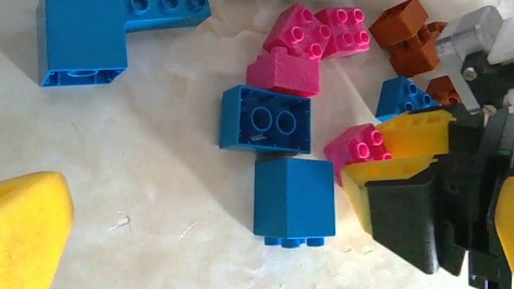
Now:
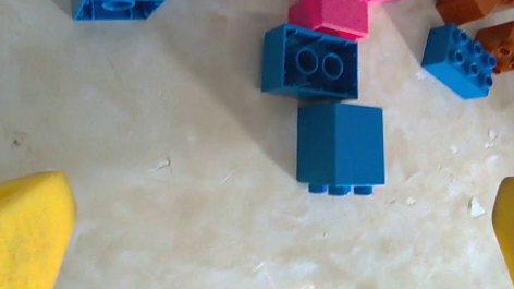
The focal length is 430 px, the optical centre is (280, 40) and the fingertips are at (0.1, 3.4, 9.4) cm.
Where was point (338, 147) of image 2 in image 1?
[289, 201]
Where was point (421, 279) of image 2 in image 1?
out of view
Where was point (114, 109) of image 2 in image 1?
[76, 170]
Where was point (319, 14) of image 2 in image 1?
[272, 75]
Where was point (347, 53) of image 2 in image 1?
[300, 110]
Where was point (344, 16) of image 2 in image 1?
[296, 76]
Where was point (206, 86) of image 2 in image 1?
[166, 145]
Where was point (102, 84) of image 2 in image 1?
[66, 146]
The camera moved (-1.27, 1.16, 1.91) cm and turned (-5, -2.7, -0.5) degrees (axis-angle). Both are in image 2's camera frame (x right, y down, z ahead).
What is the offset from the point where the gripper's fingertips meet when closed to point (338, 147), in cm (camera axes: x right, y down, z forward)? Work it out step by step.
Match in image 1: (289, 201)
Lens distortion: small
Without the rotation = (289, 201) rotated by (5, 2.7, 0.5) degrees = (308, 160)
Shift in x = 308 − 338 = -30 px
Pixels from centre = 308 − 280 = 28 px
Depth = (focal length × move right − pixels from centre × move ahead) ÷ shift = (430 × (-1.27) − 28 × 1.91) ÷ (-30) = (-546.1 − 53.48) ÷ (-30) = -599.58 ÷ (-30) = 20.0 cm
Right of the camera = (x − centre x) × depth ÷ focal length = (338 − 280) × 20.0 ÷ 430 = 2.7 cm
Down from the camera = (y − centre y) × depth ÷ focal length = (147 − 40) × 20.0 ÷ 430 = 5.0 cm
Offset = (right, down, depth) − fingertips = (2.7, 5.0, 20.0) − (0.1, 3.4, 9.4) = (2.6, 1.6, 10.6) cm
Between the fingers? no
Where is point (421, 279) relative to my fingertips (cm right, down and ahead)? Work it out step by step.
Match in image 1: out of view, so can't triangulate
Depth by eye ≈ 24.8 cm
Right of the camera ≈ 8.3 cm
Down from the camera ≈ 13.9 cm
Offset = (right, down, depth) − fingertips = (8.3, 13.9, 24.8) − (0.1, 3.4, 9.4) = (8.2, 10.5, 15.4) cm
Between the fingers? no
